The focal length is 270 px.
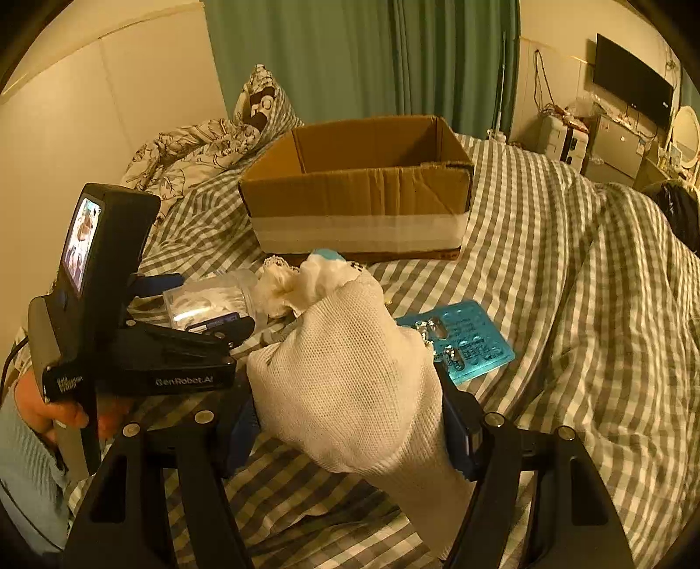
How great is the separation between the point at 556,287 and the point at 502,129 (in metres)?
2.013

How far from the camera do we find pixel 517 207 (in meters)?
0.315

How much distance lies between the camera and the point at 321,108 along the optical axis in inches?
41.08

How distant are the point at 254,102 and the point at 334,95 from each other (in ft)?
2.800

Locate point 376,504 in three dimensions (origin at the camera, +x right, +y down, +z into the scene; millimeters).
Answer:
(18, 143, 141)

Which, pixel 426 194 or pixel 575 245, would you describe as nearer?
pixel 426 194

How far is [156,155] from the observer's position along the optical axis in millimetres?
422

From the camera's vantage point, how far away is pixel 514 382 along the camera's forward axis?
0.170m

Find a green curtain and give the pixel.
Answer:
[350,57]

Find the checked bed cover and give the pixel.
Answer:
[591, 285]

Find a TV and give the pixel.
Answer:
(630, 83)

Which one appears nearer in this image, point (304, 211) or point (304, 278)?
point (304, 278)

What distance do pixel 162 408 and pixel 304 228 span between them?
8.50 inches

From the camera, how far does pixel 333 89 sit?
1039 mm

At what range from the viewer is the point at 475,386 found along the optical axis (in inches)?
6.89

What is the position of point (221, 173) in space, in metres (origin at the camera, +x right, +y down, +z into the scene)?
(-0.244, -0.227, 0.434)

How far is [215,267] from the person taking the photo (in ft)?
0.984

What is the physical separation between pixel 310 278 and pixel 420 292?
9.6cm

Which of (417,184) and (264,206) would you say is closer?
(417,184)

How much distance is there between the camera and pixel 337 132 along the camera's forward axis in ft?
1.078

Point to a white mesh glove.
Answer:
(350,377)
